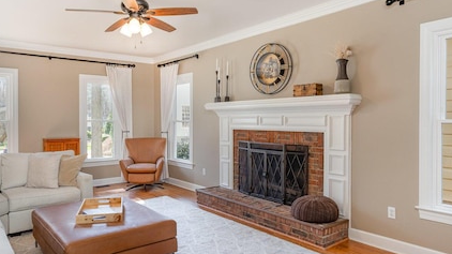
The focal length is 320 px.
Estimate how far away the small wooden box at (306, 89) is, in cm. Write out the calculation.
Edges: (292, 90), (323, 88)
Physical size ~ 36.4 cm
Size in pixels = sqrt((323 - 292)**2 + (90 - 88)**2) = 31 px
Distance = focal length * physical size / size in pixels = 320 * 36.4 / 31 = 375.7 cm
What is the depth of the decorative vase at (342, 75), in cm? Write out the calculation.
Edges: (342, 58), (342, 93)
Physical size ~ 39.1 cm
Size in pixels = 93 - 58 = 35 px
Distance = focal length * physical size / size in pixels = 320 * 39.1 / 35 = 357.5 cm
